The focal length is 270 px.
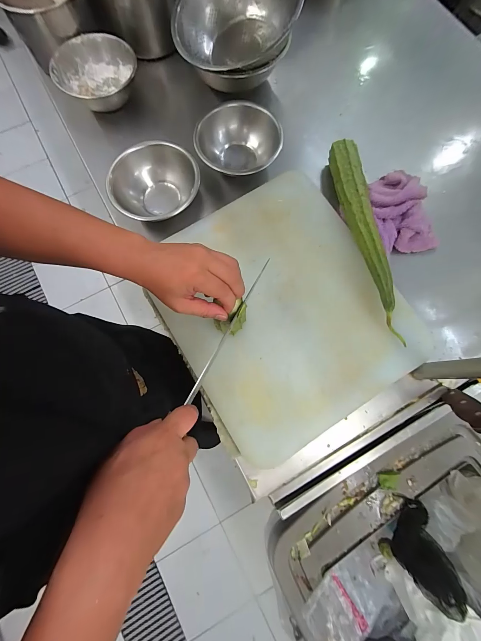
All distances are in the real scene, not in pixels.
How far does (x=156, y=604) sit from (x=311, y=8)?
2015mm

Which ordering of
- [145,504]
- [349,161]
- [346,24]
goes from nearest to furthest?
[145,504] < [349,161] < [346,24]

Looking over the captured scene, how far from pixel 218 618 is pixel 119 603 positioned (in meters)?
1.346

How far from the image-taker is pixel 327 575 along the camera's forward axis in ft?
1.536

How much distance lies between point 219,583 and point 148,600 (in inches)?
11.92

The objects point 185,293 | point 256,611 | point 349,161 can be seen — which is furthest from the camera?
point 256,611

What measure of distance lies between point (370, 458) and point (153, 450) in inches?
13.94

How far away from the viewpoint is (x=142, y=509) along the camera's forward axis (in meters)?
0.188

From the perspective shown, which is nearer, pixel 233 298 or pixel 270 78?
pixel 233 298

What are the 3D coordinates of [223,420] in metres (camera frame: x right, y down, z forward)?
(-0.025, 0.147, 0.393)

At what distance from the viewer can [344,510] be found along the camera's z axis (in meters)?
0.489

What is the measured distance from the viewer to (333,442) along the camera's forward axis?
411 mm

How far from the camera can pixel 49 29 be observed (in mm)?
492

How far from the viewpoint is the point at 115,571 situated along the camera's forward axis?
0.169m

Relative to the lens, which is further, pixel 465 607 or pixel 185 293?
pixel 465 607

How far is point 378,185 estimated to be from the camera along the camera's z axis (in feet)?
1.601

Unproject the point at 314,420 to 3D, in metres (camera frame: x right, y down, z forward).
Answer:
(0.107, 0.145, 0.387)

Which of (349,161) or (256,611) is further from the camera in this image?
(256,611)

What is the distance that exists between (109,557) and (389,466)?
20.37 inches

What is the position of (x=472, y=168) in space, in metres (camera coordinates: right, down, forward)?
(0.517, -0.340, 0.596)

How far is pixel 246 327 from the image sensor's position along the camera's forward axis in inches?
16.71

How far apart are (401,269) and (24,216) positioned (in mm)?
735

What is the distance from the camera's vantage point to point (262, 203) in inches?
18.19
